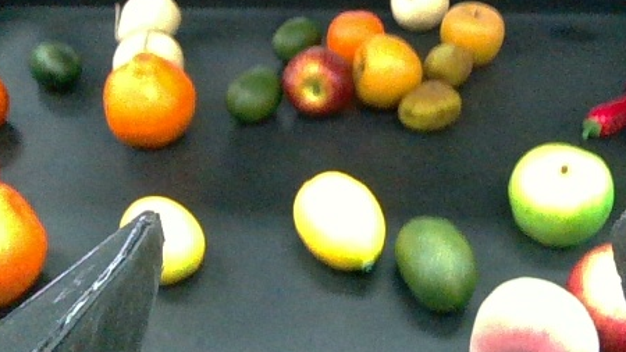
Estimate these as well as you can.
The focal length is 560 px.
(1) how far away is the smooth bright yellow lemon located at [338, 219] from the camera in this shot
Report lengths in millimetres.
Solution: Approx. 446 mm
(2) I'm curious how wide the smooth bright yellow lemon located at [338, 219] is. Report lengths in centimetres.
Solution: Approx. 8 cm
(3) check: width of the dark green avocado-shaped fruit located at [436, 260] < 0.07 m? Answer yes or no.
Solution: Yes
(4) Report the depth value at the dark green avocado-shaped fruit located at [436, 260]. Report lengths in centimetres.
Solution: Approx. 42 cm
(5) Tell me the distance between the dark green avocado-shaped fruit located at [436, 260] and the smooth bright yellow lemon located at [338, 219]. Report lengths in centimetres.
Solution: Approx. 8 cm
